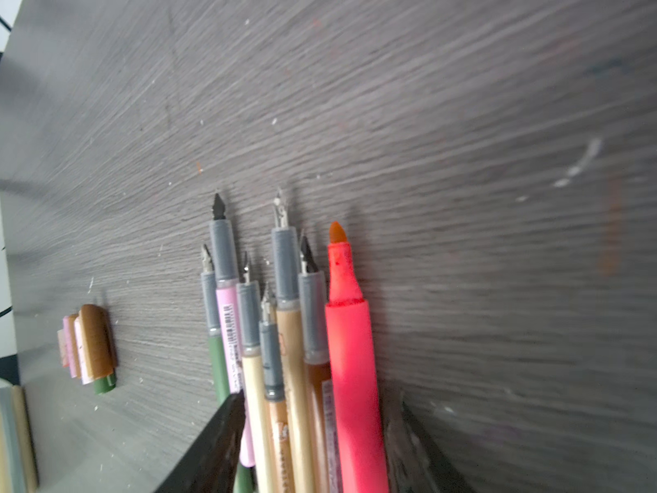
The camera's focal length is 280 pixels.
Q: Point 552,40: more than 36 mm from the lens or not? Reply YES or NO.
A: YES.
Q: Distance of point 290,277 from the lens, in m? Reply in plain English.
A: The range from the camera to point 290,277 is 0.107 m.
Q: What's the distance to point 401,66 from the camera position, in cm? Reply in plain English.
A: Point 401,66 has a depth from the camera of 8.9 cm.
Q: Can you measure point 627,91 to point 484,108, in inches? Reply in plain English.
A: The distance from point 627,91 to point 484,108 is 1.1 in.
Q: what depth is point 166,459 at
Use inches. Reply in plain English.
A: Measured from the camera, point 166,459 is 7.4 in away.
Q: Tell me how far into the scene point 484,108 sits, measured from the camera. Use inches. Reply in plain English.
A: The depth of point 484,108 is 3.1 in.
